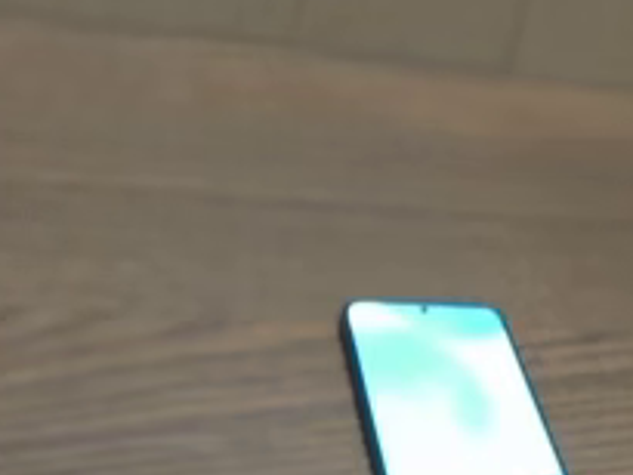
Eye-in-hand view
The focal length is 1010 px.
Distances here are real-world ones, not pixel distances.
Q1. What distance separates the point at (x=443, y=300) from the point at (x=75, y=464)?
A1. The point at (x=443, y=300) and the point at (x=75, y=464) are 17.8 centimetres apart.

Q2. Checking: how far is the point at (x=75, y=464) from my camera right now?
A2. The distance from the camera to the point at (x=75, y=464) comes out to 35.5 centimetres.

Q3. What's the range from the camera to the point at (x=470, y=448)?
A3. The point at (x=470, y=448) lies at roughly 38.4 centimetres from the camera.

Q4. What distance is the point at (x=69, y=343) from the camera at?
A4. The point at (x=69, y=343) lies at roughly 40.0 centimetres from the camera.

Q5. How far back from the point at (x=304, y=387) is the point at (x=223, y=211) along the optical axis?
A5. Depth-wise, the point at (x=223, y=211) exceeds the point at (x=304, y=387) by 8.4 centimetres.

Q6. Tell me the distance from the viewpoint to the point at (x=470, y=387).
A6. From the viewpoint of this photo, the point at (x=470, y=387) is 41.1 centimetres away.

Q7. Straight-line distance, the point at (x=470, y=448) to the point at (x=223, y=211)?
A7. A straight line from the point at (x=470, y=448) to the point at (x=223, y=211) would be 17.5 centimetres long.

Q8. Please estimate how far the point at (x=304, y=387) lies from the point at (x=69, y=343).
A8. The vector from the point at (x=304, y=387) to the point at (x=69, y=343) has a length of 9.3 centimetres.

